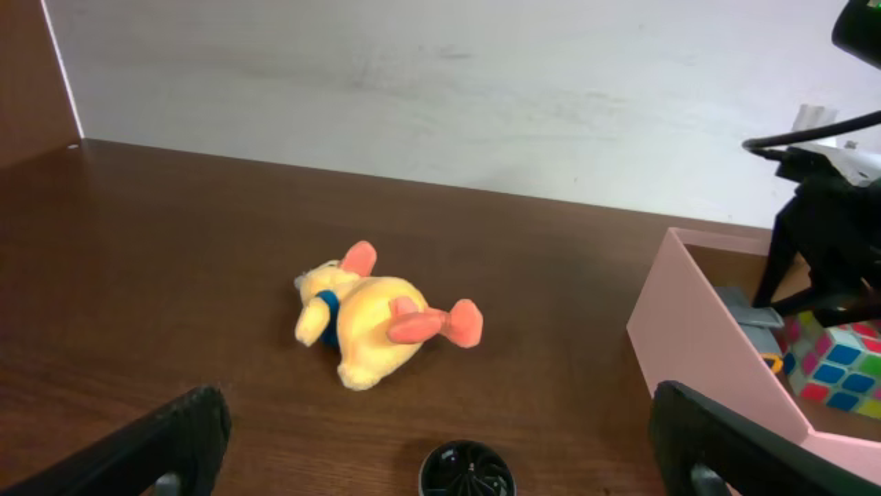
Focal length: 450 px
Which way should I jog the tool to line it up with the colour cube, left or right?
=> right
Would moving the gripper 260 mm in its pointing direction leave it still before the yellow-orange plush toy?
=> nope
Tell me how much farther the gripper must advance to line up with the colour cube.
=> 183 mm
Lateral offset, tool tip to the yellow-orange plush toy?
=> 46 mm to the left
